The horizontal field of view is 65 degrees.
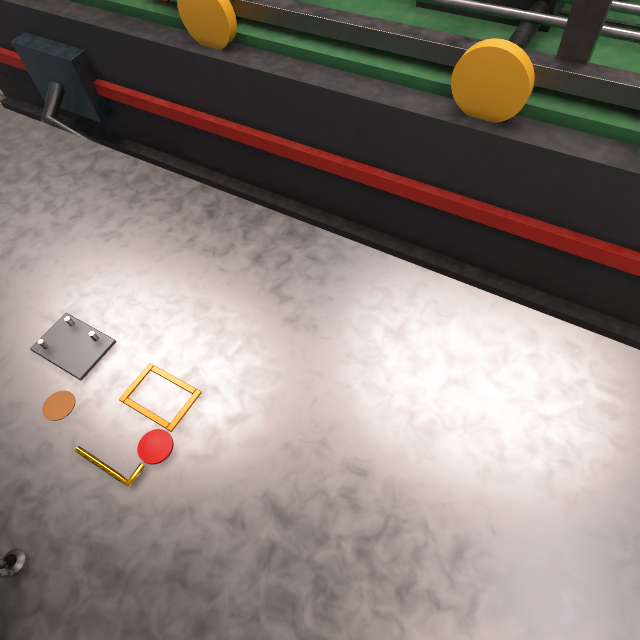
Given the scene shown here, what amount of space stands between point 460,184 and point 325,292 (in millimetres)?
845

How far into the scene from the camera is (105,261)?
1582mm

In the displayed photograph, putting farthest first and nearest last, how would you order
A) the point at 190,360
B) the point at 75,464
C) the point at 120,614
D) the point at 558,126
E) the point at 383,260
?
the point at 558,126
the point at 383,260
the point at 190,360
the point at 75,464
the point at 120,614

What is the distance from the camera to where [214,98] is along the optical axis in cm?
229.8

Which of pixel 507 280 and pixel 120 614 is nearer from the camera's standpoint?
pixel 120 614

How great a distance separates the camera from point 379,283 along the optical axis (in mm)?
1457

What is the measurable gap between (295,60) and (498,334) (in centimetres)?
142.9

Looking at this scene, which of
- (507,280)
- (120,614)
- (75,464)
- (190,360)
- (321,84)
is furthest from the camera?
(507,280)

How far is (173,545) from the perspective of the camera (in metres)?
1.102

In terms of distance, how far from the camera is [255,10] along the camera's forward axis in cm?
205.9

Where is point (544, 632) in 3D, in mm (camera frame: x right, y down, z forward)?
(430, 599, 966)

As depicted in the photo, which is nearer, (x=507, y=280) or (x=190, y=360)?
(x=190, y=360)

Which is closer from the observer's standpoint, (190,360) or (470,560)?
(470,560)

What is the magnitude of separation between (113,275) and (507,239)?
58.35 inches

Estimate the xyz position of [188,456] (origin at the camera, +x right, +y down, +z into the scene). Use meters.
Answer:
(-0.316, 0.328, 1.211)

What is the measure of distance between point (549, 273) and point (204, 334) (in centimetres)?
143.1

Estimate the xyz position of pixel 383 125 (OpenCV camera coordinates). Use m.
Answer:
(0.242, -0.741, 1.923)

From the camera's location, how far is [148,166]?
1.825 meters

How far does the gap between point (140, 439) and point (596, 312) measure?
1812 millimetres

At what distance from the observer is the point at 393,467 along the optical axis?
1.161 meters

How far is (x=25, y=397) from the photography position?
52.47 inches

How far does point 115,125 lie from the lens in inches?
114.31

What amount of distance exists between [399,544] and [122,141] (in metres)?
2.746
